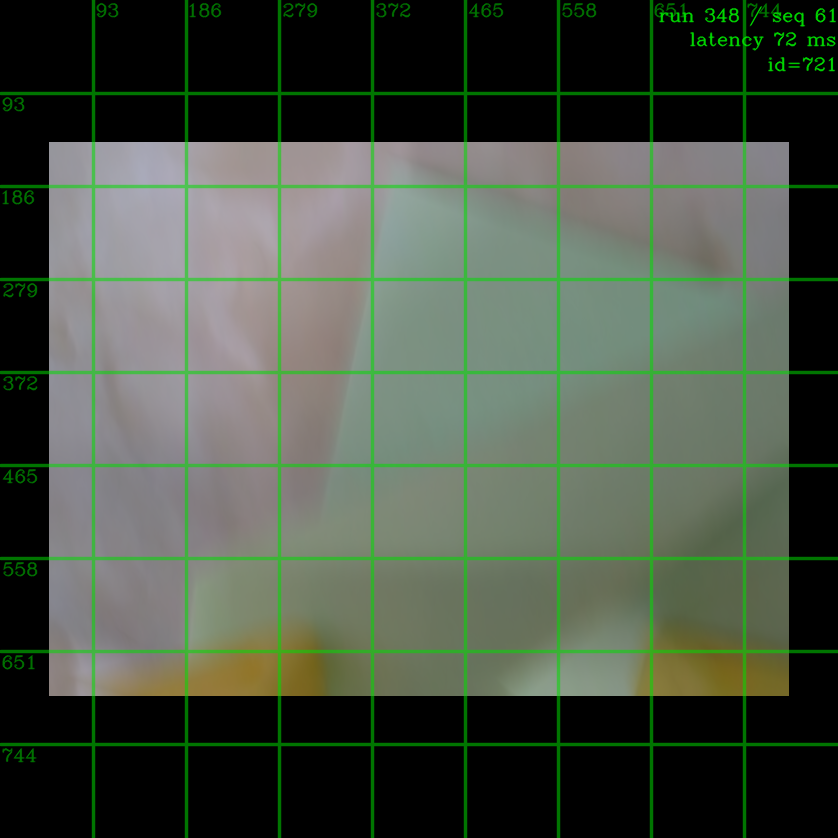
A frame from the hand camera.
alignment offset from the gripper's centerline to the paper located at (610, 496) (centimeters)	1.6 to the right; 2.8 up
